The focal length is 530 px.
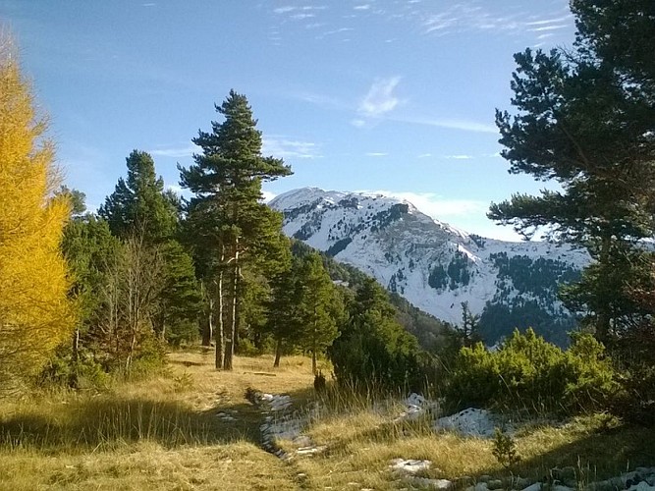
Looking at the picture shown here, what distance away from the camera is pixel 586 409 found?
6684mm

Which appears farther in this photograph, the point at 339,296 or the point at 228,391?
the point at 339,296

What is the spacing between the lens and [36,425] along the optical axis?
8.54m

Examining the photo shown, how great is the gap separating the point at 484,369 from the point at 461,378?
0.42 metres

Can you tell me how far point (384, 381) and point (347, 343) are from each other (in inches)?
58.4

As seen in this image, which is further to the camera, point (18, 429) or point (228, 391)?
point (228, 391)

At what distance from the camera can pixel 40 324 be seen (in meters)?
9.14

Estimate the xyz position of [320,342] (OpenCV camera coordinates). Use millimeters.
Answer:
(-358, 5031, 27781)

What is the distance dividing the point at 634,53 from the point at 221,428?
29.6ft

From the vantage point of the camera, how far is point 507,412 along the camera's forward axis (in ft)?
24.1

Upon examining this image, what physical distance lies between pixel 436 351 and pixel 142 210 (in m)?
23.2

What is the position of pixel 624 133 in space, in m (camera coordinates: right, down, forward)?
(4.68, -1.77, 8.43)

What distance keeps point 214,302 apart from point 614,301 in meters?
26.2

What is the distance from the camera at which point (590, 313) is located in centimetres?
1797

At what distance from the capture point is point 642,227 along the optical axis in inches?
445

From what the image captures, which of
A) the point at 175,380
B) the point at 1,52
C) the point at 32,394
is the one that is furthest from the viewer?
the point at 175,380

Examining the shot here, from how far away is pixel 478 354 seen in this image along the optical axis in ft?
27.5

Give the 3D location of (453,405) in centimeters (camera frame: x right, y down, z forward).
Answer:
(191, 243, 813)

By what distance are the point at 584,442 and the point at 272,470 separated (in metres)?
3.38

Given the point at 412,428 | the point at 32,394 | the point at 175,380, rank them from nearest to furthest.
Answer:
the point at 412,428 < the point at 32,394 < the point at 175,380

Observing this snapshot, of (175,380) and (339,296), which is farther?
(339,296)

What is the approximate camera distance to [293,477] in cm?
576

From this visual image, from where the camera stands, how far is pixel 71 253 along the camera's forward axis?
16.9 meters
